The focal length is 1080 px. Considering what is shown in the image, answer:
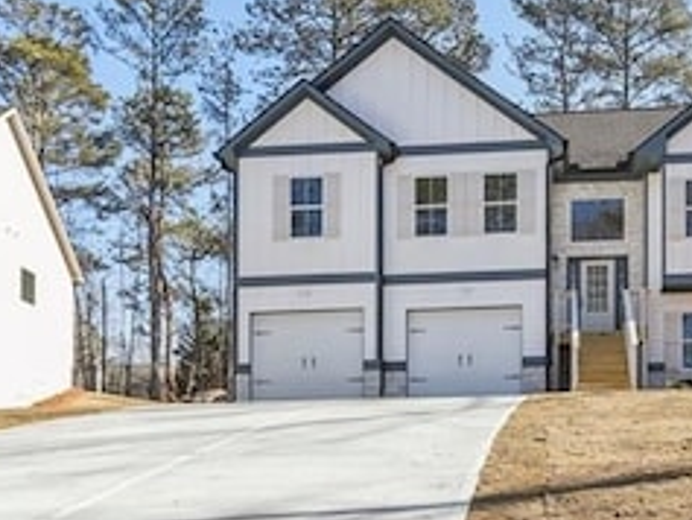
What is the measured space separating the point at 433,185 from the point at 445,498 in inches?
572

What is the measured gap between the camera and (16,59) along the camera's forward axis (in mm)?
36301

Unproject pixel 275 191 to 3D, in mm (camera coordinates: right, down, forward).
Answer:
(-1350, -1409, 22279)

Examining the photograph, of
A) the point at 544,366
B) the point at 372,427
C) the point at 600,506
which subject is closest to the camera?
the point at 600,506

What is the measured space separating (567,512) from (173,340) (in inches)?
1438

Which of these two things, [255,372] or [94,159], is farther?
[94,159]

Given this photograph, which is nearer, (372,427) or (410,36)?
(372,427)

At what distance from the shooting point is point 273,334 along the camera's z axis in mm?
22181

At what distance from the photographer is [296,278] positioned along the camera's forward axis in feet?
72.1

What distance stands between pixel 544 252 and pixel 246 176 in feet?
20.3

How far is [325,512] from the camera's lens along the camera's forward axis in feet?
24.7

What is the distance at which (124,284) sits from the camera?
1719 inches

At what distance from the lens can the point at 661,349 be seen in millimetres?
21330

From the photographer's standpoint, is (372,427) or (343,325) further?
(343,325)

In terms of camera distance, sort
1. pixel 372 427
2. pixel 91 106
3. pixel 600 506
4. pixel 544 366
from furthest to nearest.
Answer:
1. pixel 91 106
2. pixel 544 366
3. pixel 372 427
4. pixel 600 506

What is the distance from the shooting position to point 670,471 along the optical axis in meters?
7.75

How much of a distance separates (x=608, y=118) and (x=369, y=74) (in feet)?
19.8

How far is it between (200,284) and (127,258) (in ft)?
9.03

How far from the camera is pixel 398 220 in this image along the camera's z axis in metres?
21.9

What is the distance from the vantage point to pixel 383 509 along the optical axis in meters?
7.50

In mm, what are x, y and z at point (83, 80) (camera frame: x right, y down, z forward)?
(-8371, -5896, 36699)

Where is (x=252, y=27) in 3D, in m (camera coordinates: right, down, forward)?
(-2.82, -7.28, 34.28)

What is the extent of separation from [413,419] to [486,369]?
920 centimetres
